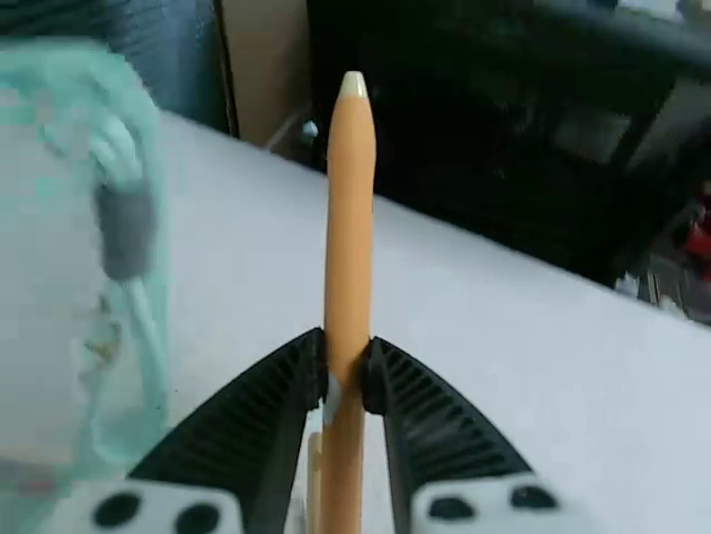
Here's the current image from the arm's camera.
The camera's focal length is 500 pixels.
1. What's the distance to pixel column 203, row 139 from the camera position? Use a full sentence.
Relative to the camera, pixel column 203, row 139 sits at a depth of 49.5 centimetres.
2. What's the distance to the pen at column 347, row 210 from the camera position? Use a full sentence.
Relative to the camera, the pen at column 347, row 210 sits at a depth of 12.6 centimetres.
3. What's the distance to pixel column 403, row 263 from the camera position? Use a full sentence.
Relative to the camera, pixel column 403, row 263 sits at a depth of 42.8 centimetres.
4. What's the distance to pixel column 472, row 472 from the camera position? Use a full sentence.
Relative to the camera, pixel column 472, row 472 sits at a depth of 8.6 centimetres.
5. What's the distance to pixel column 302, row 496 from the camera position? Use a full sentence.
Relative to the camera, pixel column 302, row 496 sits at a depth of 27.5 centimetres.
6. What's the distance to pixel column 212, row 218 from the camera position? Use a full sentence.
Relative to the camera, pixel column 212, row 218 sits at a depth of 42.1 centimetres.
